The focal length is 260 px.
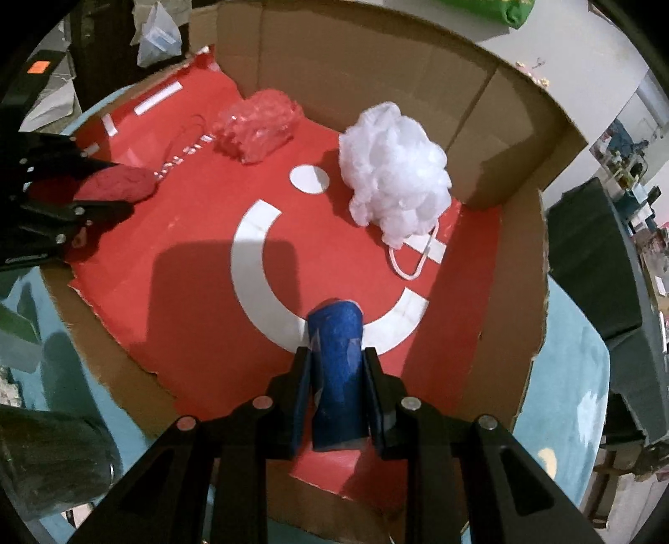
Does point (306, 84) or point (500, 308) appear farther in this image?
point (306, 84)

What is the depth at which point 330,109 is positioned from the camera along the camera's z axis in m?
0.203

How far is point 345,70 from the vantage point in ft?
0.526

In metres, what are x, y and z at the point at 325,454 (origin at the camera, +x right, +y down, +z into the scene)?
(-0.005, 0.088, 0.118)

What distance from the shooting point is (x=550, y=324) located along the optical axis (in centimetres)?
19.0

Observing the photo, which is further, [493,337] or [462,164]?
[462,164]

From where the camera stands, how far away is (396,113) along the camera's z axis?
0.131 metres

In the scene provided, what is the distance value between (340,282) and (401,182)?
0.234 feet

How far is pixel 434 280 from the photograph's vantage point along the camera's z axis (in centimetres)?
17.5

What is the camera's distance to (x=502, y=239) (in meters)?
0.162

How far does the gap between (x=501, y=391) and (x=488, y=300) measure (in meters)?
0.072

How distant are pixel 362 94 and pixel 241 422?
0.243 metres

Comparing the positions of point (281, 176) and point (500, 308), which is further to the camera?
point (281, 176)

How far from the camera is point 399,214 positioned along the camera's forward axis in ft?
0.487

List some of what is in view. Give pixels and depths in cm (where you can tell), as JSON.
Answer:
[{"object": "rolled blue cloth", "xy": [337, 368], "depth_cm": 10.8}, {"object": "jar", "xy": [46, 465]}, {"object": "dark cabinet", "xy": [594, 260]}]

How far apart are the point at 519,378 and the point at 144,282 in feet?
0.688

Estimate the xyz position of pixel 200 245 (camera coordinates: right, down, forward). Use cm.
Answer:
(-8.8, -2.9, 14.9)

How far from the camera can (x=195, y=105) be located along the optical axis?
188 millimetres
